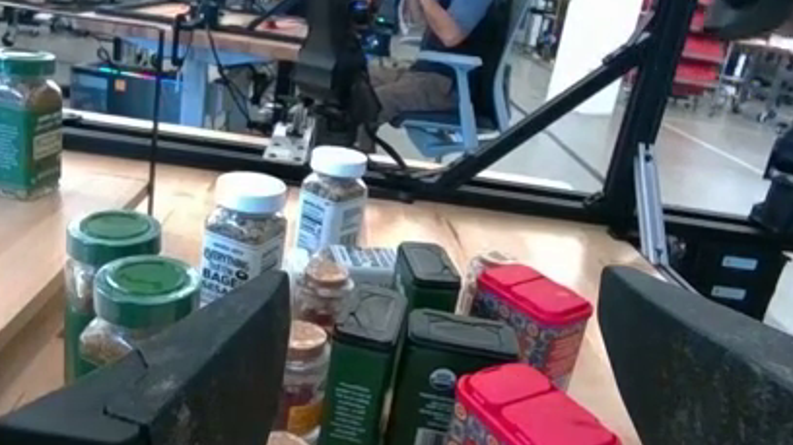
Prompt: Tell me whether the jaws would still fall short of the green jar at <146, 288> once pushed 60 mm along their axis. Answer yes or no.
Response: yes

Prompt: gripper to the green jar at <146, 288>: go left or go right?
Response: left

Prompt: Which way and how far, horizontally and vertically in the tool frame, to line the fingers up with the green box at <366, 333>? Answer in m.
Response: 0.018 m left and 0.116 m down

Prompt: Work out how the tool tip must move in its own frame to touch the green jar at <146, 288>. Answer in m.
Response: 0.111 m left, 0.077 m down and 0.141 m forward

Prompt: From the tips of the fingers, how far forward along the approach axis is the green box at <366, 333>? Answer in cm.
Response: 16.7 cm

